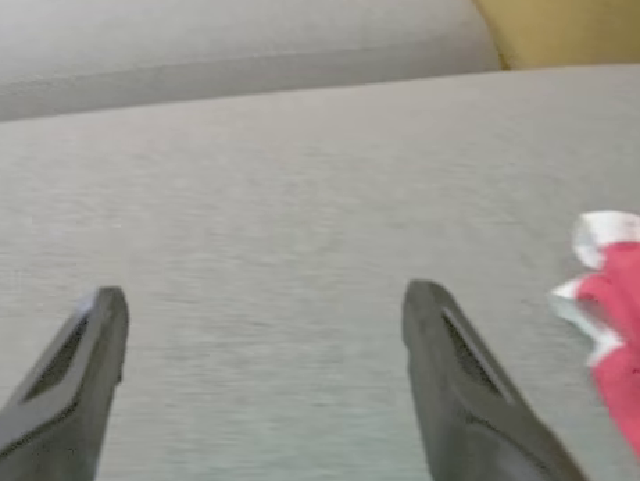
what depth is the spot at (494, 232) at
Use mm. 254
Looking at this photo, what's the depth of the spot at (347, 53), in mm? 534
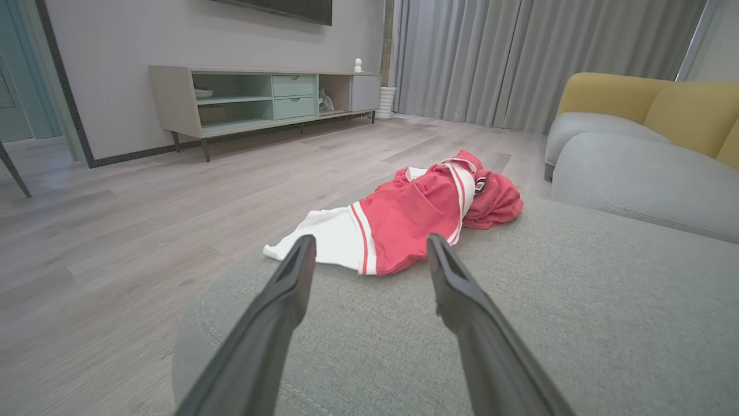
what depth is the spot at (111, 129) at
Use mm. 1490
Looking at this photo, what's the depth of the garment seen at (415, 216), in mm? 337
